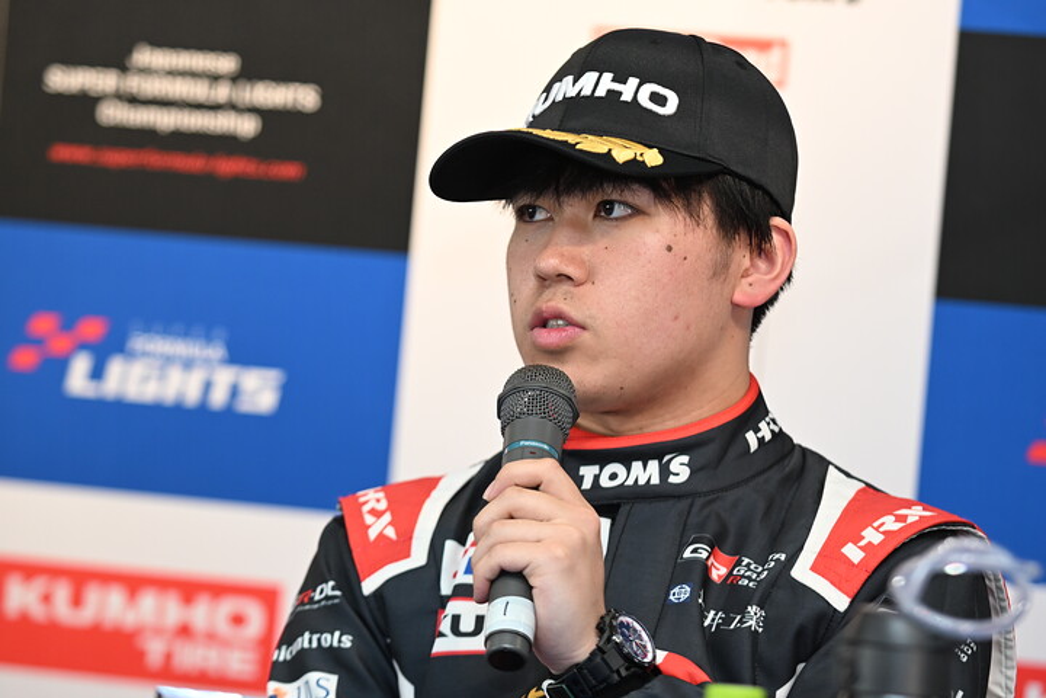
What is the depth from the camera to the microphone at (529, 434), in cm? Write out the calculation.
Edge pixels: (537, 364), (520, 669)
Physical size across the line of sight ≈ 18.4 cm
Apparent size = √((537 - 520)² + (669 - 364)²) = 305 px
Focal length ≈ 5040 px
Distance from the camera = focal length × physical size / apparent size = 5040 × 18.4 / 305 = 304.1 cm
